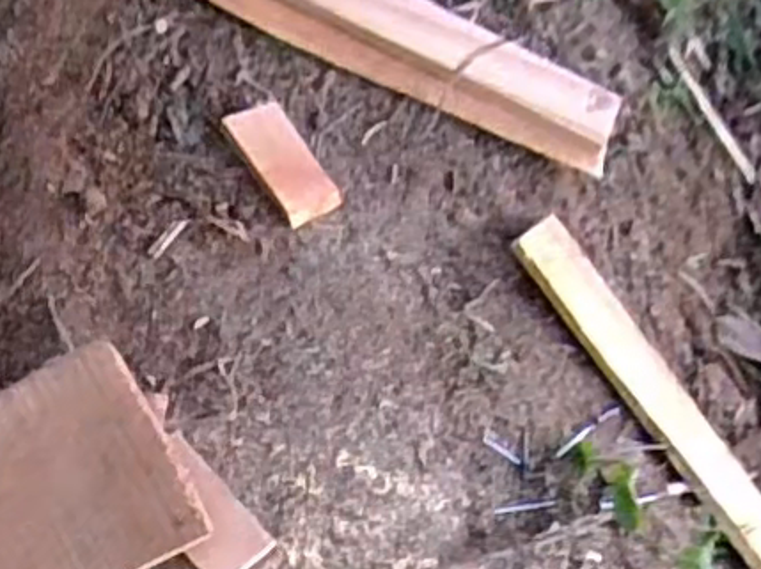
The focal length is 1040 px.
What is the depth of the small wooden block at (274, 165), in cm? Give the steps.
Endpoints: (246, 109), (321, 217)
True size ≈ 7.3 cm
Apparent size = sqrt((321 - 246)^2 + (217 - 109)^2) = 131 px
Depth = focal length * true size / apparent size = 1040 * 7.3 / 131 = 58.0 cm
